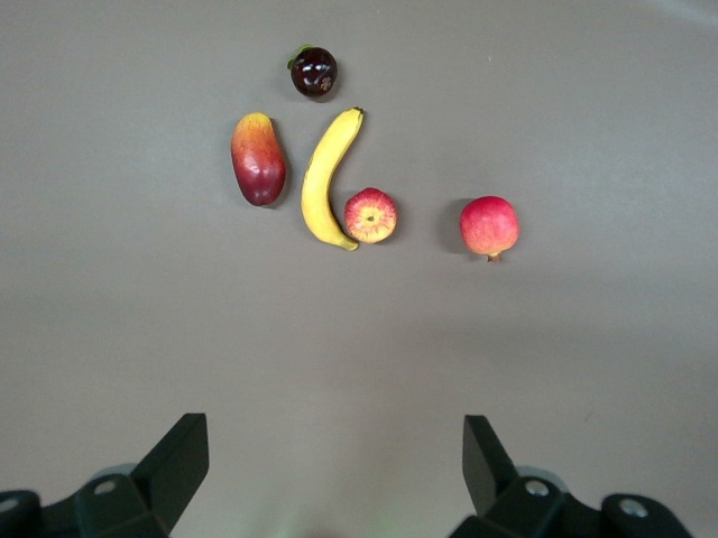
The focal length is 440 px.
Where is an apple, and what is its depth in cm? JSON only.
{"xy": [370, 210], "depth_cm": 56.1}
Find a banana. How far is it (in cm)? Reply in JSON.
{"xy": [340, 135], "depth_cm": 57.0}
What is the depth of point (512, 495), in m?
0.10
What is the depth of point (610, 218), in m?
0.61
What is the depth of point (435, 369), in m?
0.66
